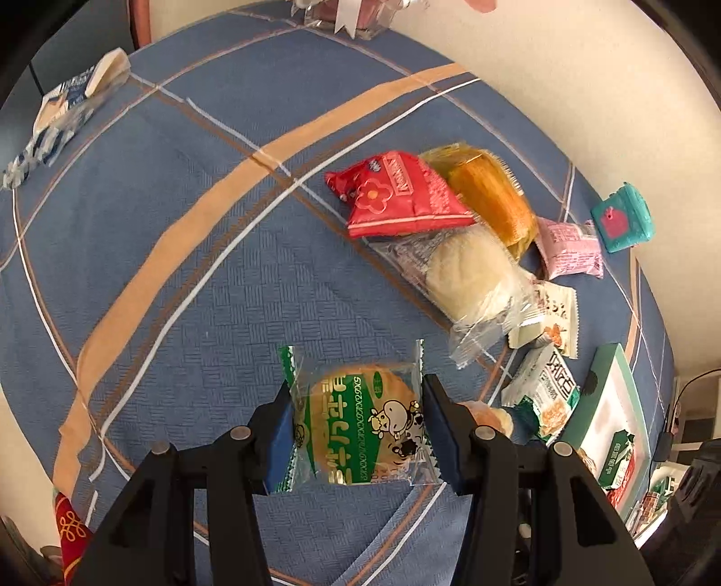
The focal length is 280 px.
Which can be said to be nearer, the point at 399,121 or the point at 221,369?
the point at 221,369

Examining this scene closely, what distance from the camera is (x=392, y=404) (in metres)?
0.095

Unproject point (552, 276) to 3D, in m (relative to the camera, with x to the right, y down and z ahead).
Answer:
(0.169, -0.029, 0.198)

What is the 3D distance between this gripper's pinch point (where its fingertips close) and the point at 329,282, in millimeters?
62

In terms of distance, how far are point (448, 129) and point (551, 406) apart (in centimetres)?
26.0

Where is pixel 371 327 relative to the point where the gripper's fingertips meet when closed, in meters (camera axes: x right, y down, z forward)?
(0.008, -0.025, 0.032)

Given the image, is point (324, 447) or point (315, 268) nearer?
point (324, 447)

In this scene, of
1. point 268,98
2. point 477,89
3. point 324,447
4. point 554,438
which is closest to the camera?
point 324,447

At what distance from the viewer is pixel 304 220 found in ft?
0.542

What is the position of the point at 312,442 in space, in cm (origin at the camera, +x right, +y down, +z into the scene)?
(-1.7, 4.8, 9.1)

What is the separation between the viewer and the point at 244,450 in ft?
0.218

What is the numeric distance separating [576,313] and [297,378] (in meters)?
0.242

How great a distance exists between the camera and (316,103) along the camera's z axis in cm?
19.0

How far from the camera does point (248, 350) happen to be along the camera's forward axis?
0.143 meters

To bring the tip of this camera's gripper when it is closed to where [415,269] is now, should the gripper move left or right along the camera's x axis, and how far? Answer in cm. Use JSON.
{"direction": "right", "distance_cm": 3.2}

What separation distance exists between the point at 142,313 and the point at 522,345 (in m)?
0.259

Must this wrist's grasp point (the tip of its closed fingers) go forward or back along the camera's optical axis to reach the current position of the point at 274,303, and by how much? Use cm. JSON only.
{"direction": "forward", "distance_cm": 2.1}

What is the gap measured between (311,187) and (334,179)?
0.054ft

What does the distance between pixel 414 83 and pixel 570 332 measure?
0.304 m

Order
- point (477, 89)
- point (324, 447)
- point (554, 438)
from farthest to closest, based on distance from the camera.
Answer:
point (477, 89)
point (554, 438)
point (324, 447)

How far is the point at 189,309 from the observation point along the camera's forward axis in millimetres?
138

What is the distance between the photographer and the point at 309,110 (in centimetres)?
18.6

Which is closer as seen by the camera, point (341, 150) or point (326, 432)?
point (326, 432)

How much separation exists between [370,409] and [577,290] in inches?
10.11

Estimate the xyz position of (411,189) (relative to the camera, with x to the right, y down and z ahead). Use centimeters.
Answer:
(2.8, -6.4, 13.8)

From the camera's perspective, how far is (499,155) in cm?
23.0

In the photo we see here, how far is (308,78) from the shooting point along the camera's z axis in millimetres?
197
